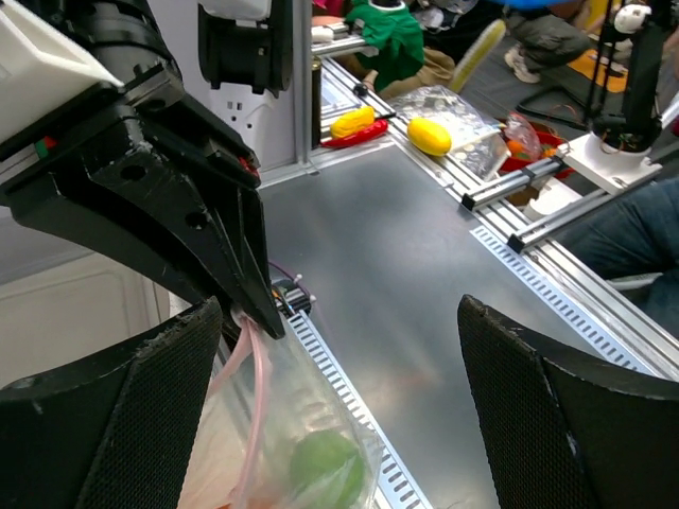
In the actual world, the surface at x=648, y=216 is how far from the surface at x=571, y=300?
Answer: ~45.1 cm
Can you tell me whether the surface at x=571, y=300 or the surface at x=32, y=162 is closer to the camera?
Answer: the surface at x=32, y=162
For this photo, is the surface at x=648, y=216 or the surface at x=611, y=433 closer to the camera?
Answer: the surface at x=611, y=433
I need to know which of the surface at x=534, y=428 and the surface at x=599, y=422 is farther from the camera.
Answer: the surface at x=534, y=428
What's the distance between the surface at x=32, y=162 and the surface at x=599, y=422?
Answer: ~17.3 cm
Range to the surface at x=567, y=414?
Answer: ~7.7 cm
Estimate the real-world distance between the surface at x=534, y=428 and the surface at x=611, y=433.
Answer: ~2.8 cm
